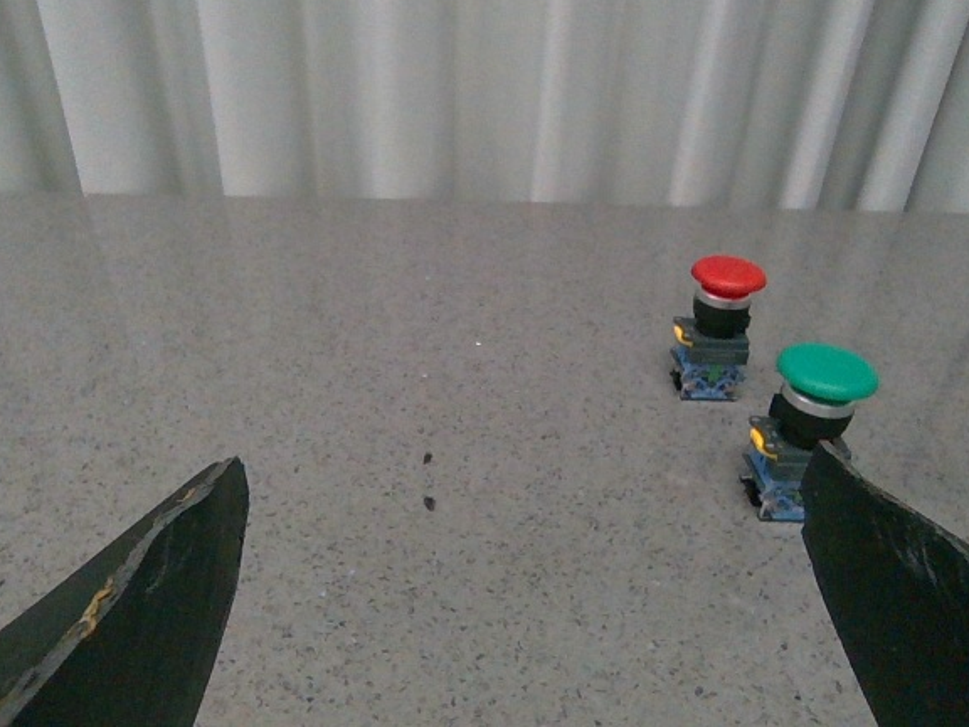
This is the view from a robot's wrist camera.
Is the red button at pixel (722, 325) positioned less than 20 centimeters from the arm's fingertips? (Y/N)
N.
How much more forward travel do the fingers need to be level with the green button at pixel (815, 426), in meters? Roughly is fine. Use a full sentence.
Moving straight along its axis, the tool tip reaches the level of the green button at pixel (815, 426) after 0.14 meters.
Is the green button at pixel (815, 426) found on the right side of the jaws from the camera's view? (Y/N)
Y.
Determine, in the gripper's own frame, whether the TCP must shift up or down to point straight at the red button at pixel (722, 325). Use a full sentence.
To aim directly at the red button at pixel (722, 325), the end effector must shift, in its own frame, down.
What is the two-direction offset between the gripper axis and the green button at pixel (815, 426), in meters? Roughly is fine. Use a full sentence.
The in-plane displacement from the gripper axis to the green button at pixel (815, 426) amounts to 0.14 meters right and 0.10 meters down.
